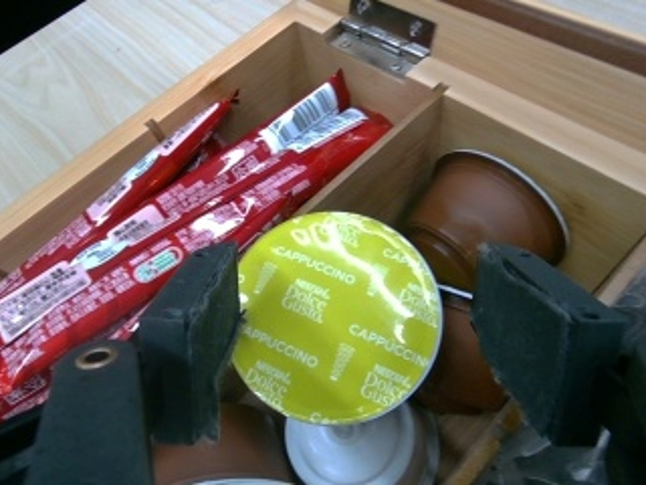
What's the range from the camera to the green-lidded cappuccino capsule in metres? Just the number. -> 0.11
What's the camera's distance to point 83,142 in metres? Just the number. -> 0.27
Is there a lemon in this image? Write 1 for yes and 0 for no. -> 0
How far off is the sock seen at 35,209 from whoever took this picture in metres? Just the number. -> Sock not found
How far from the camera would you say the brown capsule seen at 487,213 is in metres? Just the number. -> 0.13
